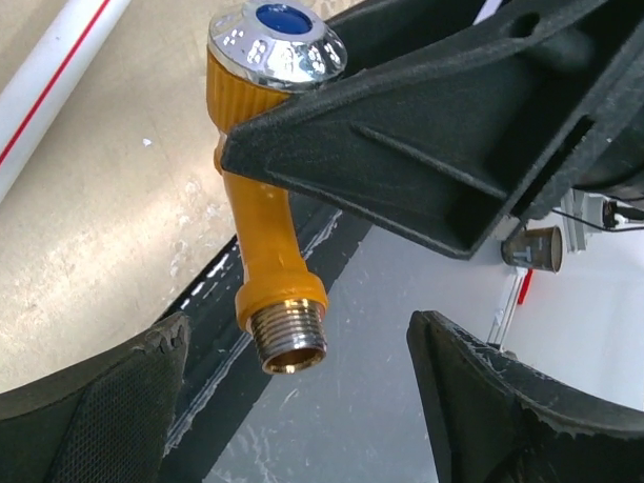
Prompt: Give the depth of the chrome cap relative to the camera. Roughly is fine.
Response: 0.11 m

